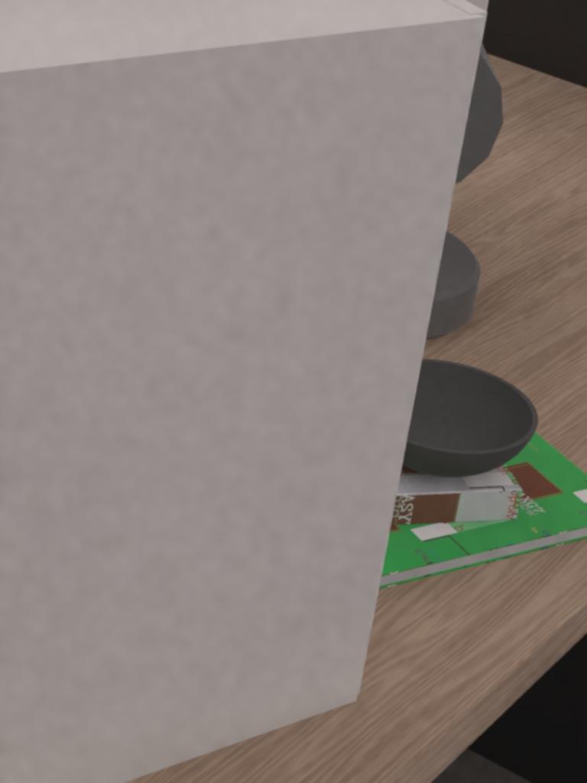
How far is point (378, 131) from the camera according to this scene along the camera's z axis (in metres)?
0.800

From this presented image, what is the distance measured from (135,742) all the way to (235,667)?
5.6 cm

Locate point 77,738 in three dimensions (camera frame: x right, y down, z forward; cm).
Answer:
(-9.3, 15.0, 86.6)

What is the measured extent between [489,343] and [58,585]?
1.860 feet

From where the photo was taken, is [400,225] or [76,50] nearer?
[76,50]

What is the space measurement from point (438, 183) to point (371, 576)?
200 millimetres

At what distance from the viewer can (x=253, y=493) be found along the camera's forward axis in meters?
0.858

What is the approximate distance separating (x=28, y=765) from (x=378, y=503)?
195 millimetres

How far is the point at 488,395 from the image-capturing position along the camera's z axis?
3.778 feet

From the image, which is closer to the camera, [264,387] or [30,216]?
[30,216]

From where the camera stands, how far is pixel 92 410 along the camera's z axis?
30.74 inches

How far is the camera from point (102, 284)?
0.753 m

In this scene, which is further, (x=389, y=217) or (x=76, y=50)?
(x=389, y=217)

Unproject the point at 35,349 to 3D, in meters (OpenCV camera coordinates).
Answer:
(-0.096, -0.016, 0.749)

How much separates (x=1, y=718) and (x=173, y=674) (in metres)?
0.086

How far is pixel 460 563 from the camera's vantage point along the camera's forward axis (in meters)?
1.085

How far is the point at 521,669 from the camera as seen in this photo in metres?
1.024

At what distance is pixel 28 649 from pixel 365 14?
0.290 meters

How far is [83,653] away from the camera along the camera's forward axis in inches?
33.20

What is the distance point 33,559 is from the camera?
0.800 metres

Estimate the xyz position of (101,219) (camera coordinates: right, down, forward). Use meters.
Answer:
(-0.071, -0.063, 0.738)
